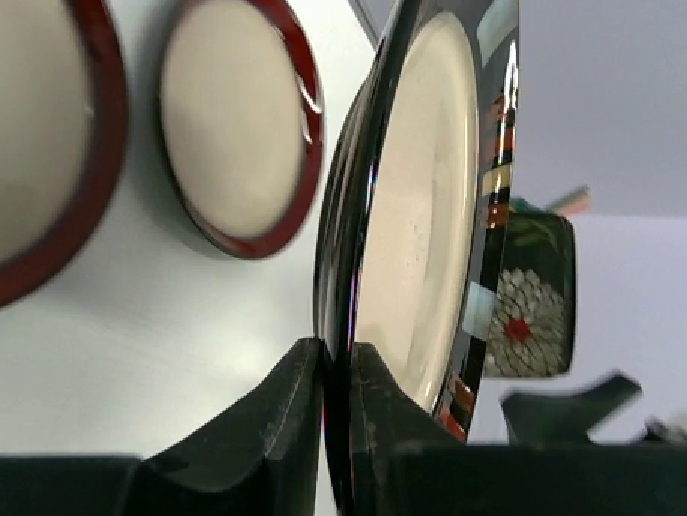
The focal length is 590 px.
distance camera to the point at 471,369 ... 0.27 m.
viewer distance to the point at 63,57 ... 0.30 m.
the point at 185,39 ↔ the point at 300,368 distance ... 0.31 m.
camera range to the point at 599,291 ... 0.96 m.
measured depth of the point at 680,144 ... 0.75 m.
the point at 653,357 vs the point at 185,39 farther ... The point at 653,357.
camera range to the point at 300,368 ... 0.12 m.
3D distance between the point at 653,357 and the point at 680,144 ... 0.34 m.
